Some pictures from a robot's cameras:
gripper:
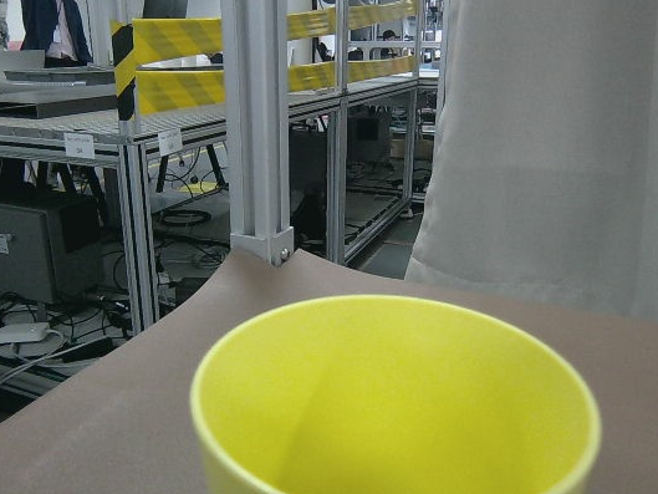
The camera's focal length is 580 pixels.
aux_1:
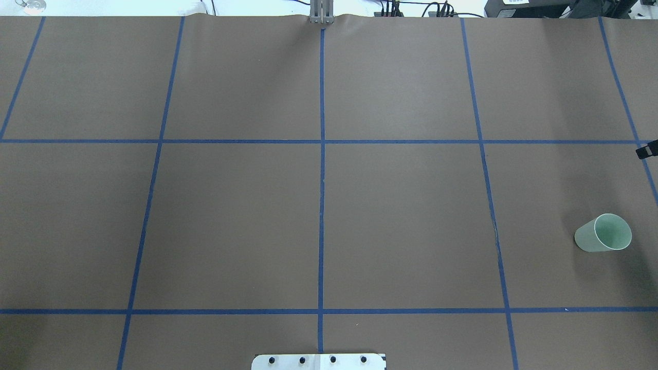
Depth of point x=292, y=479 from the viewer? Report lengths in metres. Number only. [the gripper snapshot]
0.16
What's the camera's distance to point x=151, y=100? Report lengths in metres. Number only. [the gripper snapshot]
1.24
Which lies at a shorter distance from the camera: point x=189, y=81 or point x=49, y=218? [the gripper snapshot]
point x=189, y=81
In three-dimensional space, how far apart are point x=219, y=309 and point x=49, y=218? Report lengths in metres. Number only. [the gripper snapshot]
1.60
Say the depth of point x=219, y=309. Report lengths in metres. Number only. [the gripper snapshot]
0.34
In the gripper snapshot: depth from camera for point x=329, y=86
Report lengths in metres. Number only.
2.15
